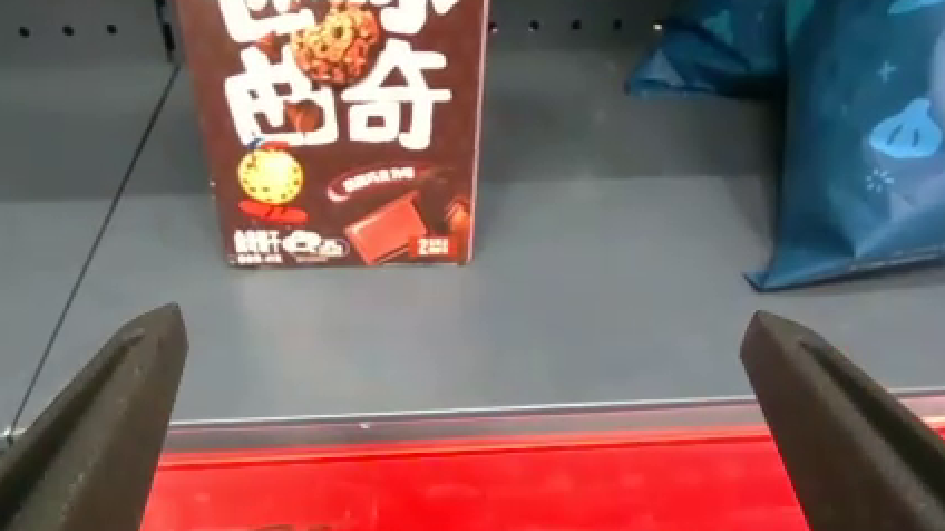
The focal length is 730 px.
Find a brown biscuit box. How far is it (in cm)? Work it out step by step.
Location: (335, 39)
Edges: (197, 109), (478, 109)
Apparent span = 478 - 197 = 281 px
Physical span: about 8.8 cm
Depth = focal length * physical span / apparent span = 730 * 8.8 / 281 = 22.9 cm
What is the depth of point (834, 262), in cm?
24.4
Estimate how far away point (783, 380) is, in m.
0.112
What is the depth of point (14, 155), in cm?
34.4
